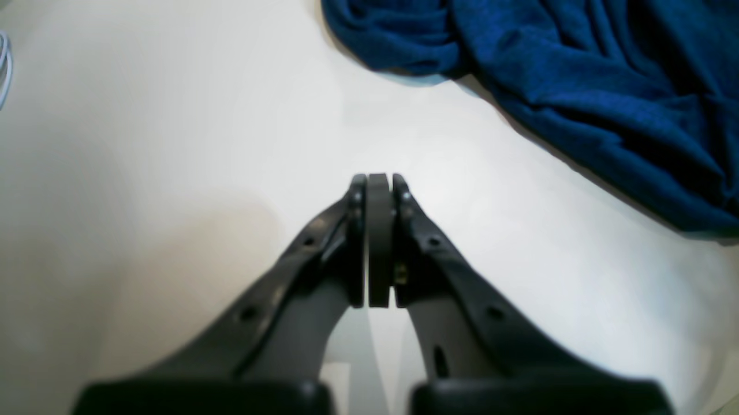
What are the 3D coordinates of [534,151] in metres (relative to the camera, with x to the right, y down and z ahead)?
(0.099, -0.037, 0.195)

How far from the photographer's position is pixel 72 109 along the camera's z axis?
0.700 ft

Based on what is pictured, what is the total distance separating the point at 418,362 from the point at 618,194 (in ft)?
0.505

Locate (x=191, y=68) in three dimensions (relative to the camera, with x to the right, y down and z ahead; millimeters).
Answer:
(-127, -99, 216)

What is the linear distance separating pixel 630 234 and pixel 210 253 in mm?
242

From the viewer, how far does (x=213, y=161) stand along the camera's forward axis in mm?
194

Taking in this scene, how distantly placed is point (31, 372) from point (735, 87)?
434mm

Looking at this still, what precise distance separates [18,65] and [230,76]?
17.3 cm

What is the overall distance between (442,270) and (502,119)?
16.1 cm

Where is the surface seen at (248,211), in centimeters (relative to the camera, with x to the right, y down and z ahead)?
(-7.5, 0.0, 18.4)

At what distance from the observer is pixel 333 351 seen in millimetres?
161

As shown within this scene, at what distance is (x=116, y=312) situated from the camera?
17.3 cm

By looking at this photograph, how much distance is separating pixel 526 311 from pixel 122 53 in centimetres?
31.8

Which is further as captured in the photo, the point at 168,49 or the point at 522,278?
the point at 168,49

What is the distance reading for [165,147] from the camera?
19.9cm

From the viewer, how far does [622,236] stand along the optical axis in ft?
0.592

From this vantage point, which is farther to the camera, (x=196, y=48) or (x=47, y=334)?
(x=196, y=48)

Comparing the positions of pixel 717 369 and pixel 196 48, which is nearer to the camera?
pixel 717 369

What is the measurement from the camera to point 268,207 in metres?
0.184

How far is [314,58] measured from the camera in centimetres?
21.2

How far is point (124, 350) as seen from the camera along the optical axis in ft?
0.547
